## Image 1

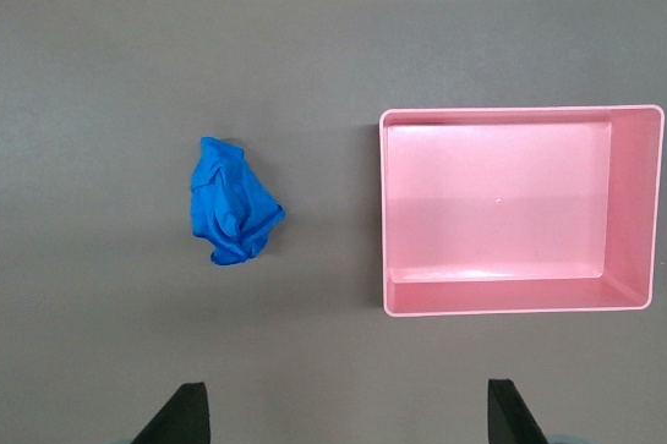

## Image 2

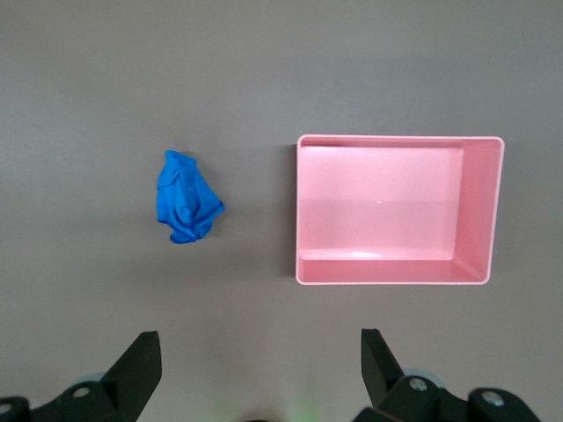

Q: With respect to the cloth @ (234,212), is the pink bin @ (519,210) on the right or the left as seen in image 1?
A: right
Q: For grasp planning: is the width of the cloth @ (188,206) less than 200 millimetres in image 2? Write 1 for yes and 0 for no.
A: 1
